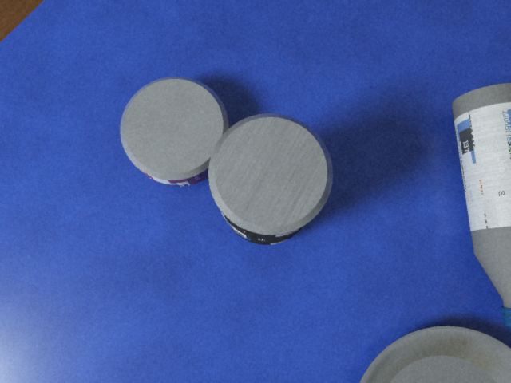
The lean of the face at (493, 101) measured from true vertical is 65°.
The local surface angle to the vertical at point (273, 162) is 90°.
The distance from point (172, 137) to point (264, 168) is 111 millimeters.
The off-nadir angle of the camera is 10°.
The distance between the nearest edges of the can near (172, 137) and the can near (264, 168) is 10 millimeters.
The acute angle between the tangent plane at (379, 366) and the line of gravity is 57°.
